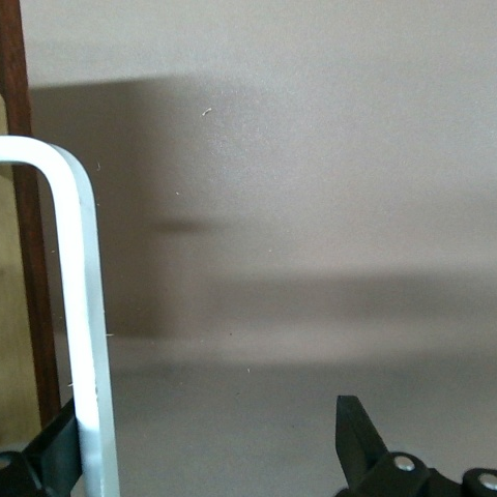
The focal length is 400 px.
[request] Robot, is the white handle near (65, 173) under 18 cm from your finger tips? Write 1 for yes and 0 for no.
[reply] 1
